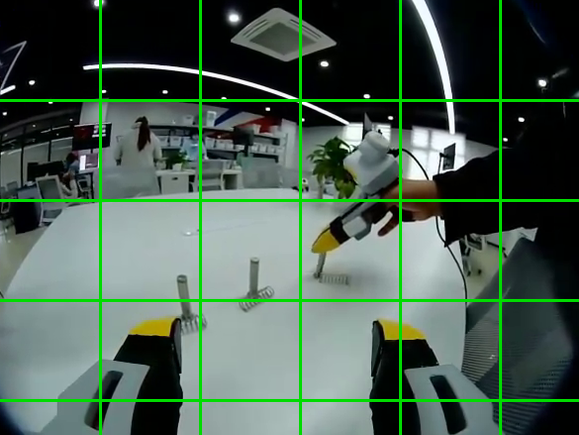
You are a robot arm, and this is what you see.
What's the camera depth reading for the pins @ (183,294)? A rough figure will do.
194 mm

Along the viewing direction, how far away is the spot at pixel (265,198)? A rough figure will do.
1044 mm

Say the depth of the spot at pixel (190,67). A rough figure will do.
2602 mm

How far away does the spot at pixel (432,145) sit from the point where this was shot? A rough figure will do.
4187 mm

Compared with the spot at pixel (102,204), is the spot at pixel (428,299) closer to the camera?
yes

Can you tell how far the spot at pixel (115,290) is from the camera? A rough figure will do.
212 mm

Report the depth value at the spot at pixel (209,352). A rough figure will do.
166 mm

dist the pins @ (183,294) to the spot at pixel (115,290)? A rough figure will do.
141 mm

